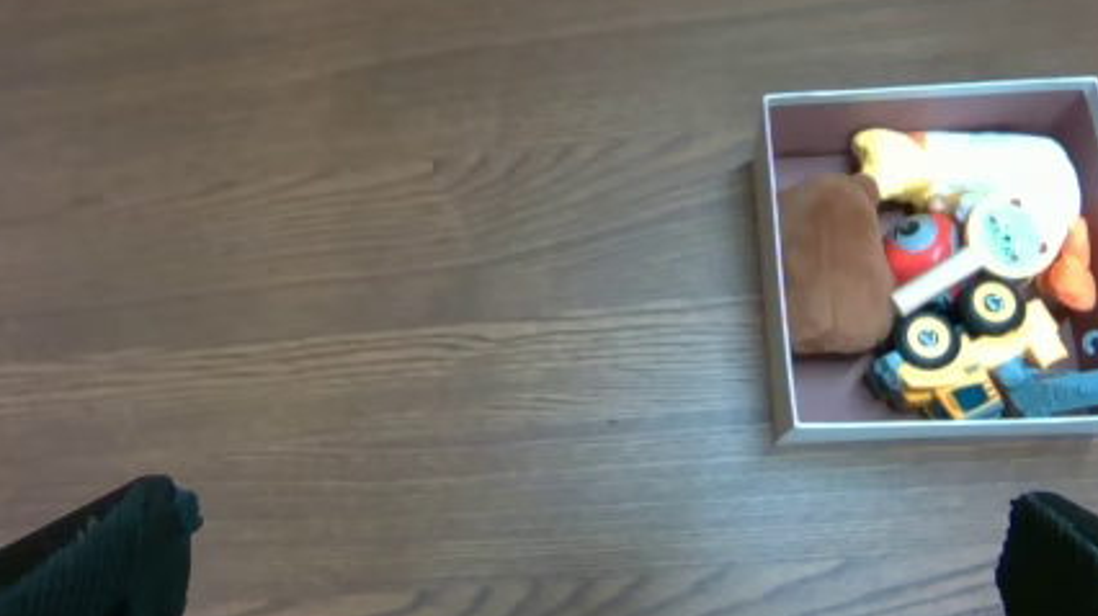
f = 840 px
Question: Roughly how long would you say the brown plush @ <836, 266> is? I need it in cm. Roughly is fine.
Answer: That's around 10 cm.

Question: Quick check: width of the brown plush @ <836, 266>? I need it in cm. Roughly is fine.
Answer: Around 6 cm across.

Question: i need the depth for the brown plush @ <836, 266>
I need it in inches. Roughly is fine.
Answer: Depth: 18 in.

